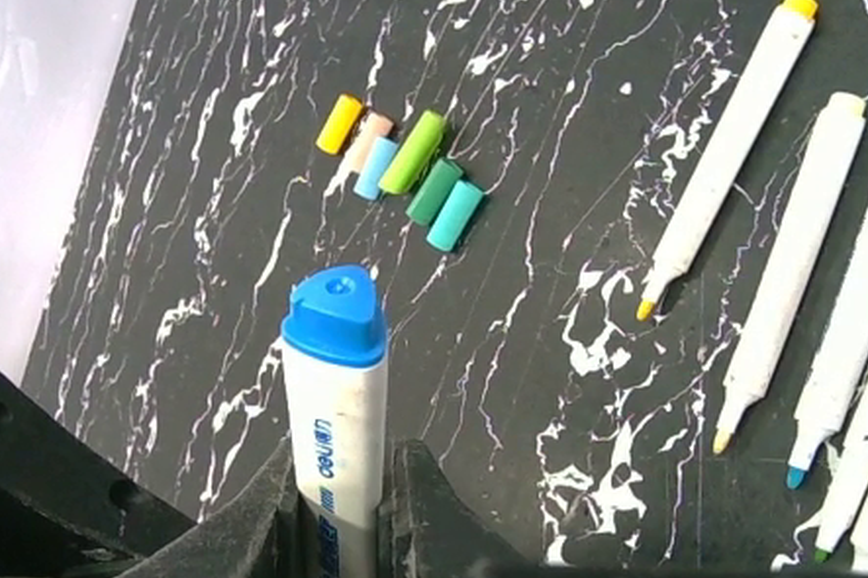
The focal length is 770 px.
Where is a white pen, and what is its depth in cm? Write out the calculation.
Location: (837, 126)
Endpoints: (724, 450), (850, 95)
Size in pixels = √((850 - 724)² + (450 - 95)²) = 377 px
Actual size ≈ 11.1 cm
Distance = focal length · actual size / size in pixels = 770 · 11.1 / 377 = 22.7 cm
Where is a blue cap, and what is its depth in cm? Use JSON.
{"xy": [334, 322], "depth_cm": 8.9}
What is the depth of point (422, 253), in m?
0.36
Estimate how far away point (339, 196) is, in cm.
41.1
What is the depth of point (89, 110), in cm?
70.6
